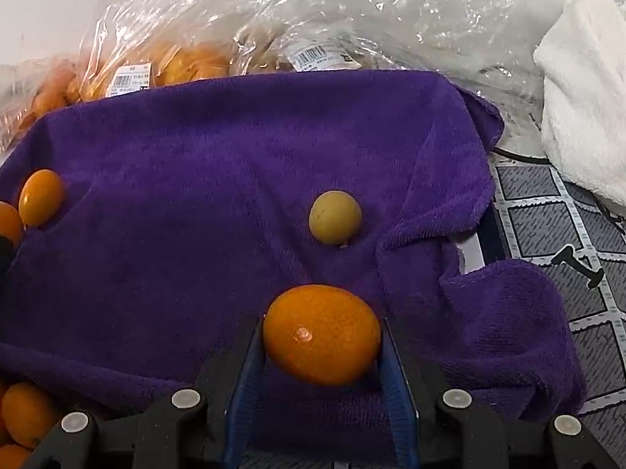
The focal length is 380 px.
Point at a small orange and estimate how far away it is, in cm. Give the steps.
Location: (321, 333)
Edge pixels: (266, 313), (377, 354)
Apparent size = √((377 - 266)² + (354 - 313)²) = 118 px
Physical size ≈ 3.5 cm
Distance from the camera = focal length · physical size / apparent size = 380 · 3.5 / 118 = 11.3 cm
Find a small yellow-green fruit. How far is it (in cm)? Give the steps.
Location: (335, 215)
Edge pixels: (327, 244), (344, 192)
Apparent size = √((344 - 327)² + (244 - 192)²) = 55 px
Physical size ≈ 2.5 cm
Distance from the camera = focal length · physical size / apparent size = 380 · 2.5 / 55 = 17.3 cm
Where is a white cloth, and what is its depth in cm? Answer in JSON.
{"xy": [617, 66], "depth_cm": 15.7}
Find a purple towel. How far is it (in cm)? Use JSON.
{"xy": [179, 232], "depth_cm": 19.4}
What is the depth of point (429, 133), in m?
0.203
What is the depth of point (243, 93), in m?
0.239
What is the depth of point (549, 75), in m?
0.217
